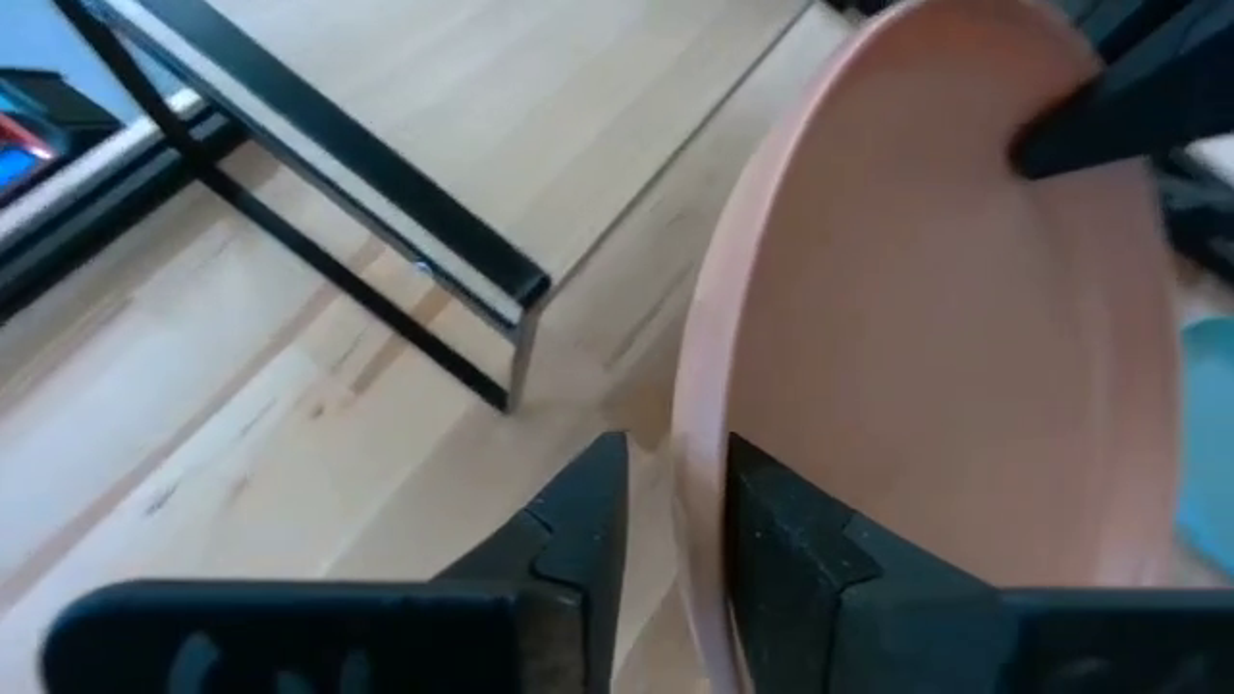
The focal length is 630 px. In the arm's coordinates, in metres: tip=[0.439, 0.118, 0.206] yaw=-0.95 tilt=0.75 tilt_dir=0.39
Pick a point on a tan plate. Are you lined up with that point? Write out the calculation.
Tan plate: at (932, 347)
Spot straight below the gripper: (678, 461)
Offset right in the image ≈ 0.076 m
Offset up in the image ≈ 0.038 m
Image right, in the arm's axes = (cos(yaw), sin(yaw)) = (cos(-0.95), sin(-0.95)) = (0.582, -0.813)
Image up, in the arm's axes = (-sin(yaw), cos(yaw)) = (0.813, 0.582)
Move = offset right × image right + offset up × image up = 0.076 × (0.582, -0.813) + 0.038 × (0.813, 0.582) = (0.075, -0.040) m
Goal = tip + move = (0.439, 0.118) + (0.075, -0.040) = (0.514, 0.078) m
Length of the move = √(0.075² + (-0.040)²) = 0.085 m
Lined up (within 0.02 m)? 0.085 ≥ 0.02, so no
